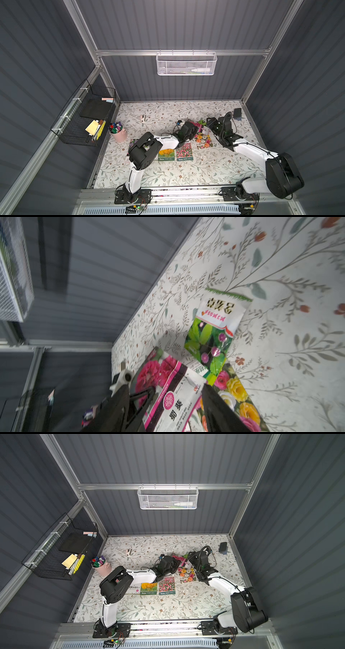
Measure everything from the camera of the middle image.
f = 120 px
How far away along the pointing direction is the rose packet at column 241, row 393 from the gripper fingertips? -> 68 millimetres
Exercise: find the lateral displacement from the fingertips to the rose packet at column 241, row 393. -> Right: 122 millimetres
